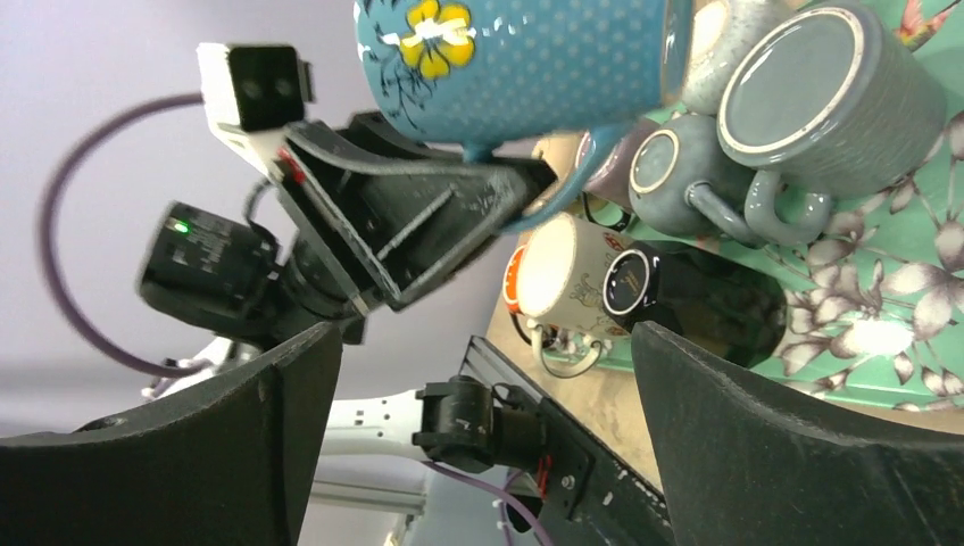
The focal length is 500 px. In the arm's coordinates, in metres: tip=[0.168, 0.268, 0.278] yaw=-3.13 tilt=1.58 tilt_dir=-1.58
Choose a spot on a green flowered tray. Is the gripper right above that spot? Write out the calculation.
Green flowered tray: at (872, 347)
Going straight down, the gripper lands at: (959, 468)
Gap right in the image ≈ -0.005 m
Gap up in the image ≈ 0.073 m
Image right, in the arm's axes = (cos(yaw), sin(yaw)) = (cos(-3.13), sin(-3.13)) = (-1.000, -0.012)
Image up, in the arm's axes = (-sin(yaw), cos(yaw)) = (0.012, -1.000)
Move = gap right × image right + gap up × image up = -0.005 × (-1.000, -0.012) + 0.073 × (0.012, -1.000) = (0.006, -0.073) m
Target = tip + move = (0.168, 0.268) + (0.006, -0.073) = (0.174, 0.195) m
Distance to move = √(0.006² + (-0.073)²) = 0.073 m
Lined up (within 0.02 m)? 0.073 ≥ 0.02, so no
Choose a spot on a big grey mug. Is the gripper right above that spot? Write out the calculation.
Big grey mug: at (834, 105)
Going straight down, the gripper lands at: (959, 468)
Gap right in the image ≈ 0.072 m, after correcting for the viewing angle (in raw pixels, the point is left of the landing spot)
Gap up in the image ≈ 0.157 m
Image right, in the arm's axes = (cos(yaw), sin(yaw)) = (cos(-3.13), sin(-3.13)) = (-1.000, -0.012)
Image up, in the arm's axes = (-sin(yaw), cos(yaw)) = (0.012, -1.000)
Move = gap right × image right + gap up × image up = 0.072 × (-1.000, -0.012) + 0.157 × (0.012, -1.000) = (-0.070, -0.158) m
Target = tip + move = (0.168, 0.268) + (-0.070, -0.158) = (0.098, 0.110) m
Distance to move = √((-0.070)² + (-0.158)²) = 0.173 m
Lined up (within 0.02 m)? 0.173 ≥ 0.02, so no
